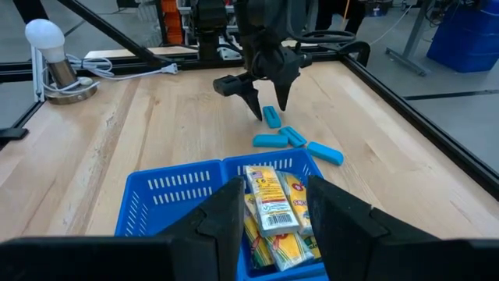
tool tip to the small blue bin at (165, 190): 9.8 inches
